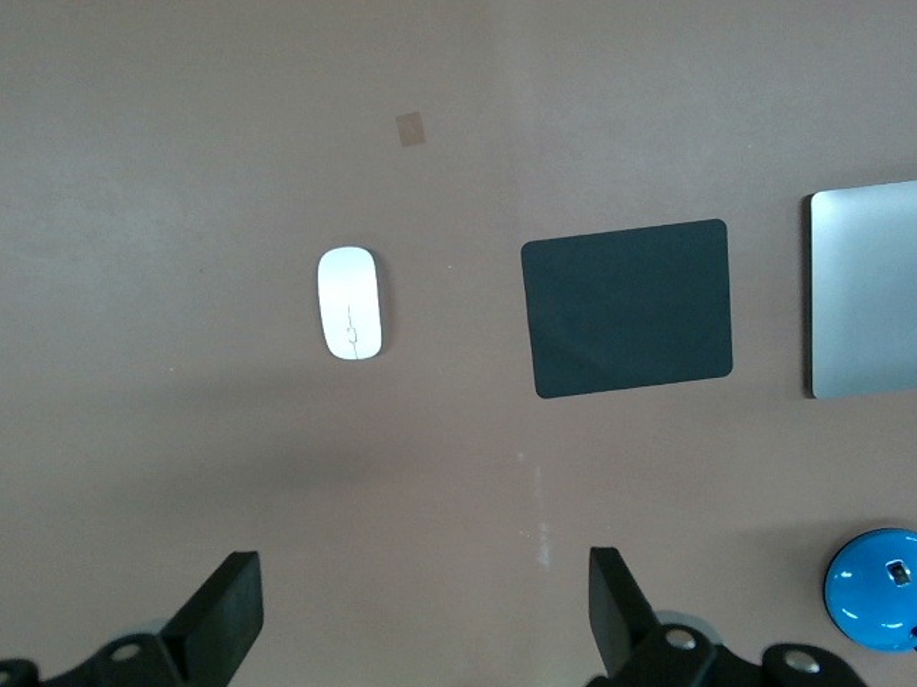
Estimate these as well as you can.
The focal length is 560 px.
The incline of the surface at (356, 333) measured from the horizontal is 7°.
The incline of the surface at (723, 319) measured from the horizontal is 0°.
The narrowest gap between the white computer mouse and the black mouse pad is 14.5 centimeters.
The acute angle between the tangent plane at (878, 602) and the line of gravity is 86°.
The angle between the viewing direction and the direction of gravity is 10°.
